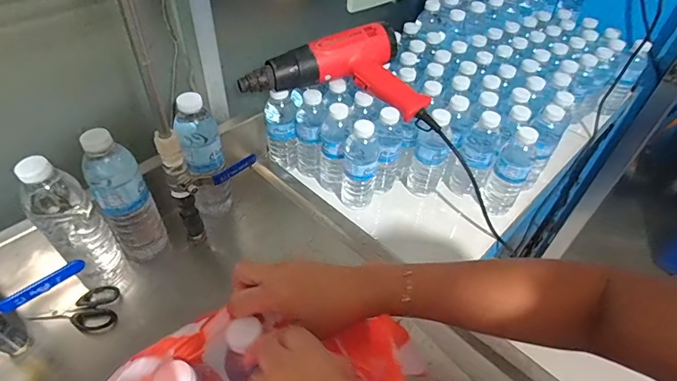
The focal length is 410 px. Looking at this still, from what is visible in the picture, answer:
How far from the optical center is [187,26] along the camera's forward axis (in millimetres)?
581

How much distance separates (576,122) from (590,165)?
37.6cm

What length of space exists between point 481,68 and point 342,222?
0.43 metres

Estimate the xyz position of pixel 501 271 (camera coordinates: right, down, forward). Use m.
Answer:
(0.143, 0.071, 0.362)

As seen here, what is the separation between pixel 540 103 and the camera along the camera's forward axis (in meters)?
0.77

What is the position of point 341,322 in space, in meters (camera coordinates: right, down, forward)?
(0.003, 0.114, 0.354)

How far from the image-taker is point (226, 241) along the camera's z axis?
0.69 metres

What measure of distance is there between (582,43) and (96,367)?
3.511ft

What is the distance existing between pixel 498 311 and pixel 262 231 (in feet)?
1.39

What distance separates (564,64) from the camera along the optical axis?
792 millimetres

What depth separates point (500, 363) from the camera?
1.702 feet

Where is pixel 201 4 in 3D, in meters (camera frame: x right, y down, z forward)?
(-0.184, -0.250, 0.554)

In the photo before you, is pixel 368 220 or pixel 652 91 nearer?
pixel 368 220

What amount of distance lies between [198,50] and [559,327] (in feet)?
1.84

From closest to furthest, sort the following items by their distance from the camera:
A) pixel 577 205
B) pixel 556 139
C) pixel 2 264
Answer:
pixel 2 264, pixel 556 139, pixel 577 205

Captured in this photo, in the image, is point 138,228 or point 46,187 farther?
point 138,228

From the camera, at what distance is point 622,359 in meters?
0.34

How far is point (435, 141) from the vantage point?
682 millimetres

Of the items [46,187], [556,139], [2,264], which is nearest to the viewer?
[46,187]

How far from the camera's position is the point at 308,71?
66.4 cm

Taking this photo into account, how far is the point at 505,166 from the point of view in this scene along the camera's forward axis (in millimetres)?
669

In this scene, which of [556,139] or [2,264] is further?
[556,139]

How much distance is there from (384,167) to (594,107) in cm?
56.1
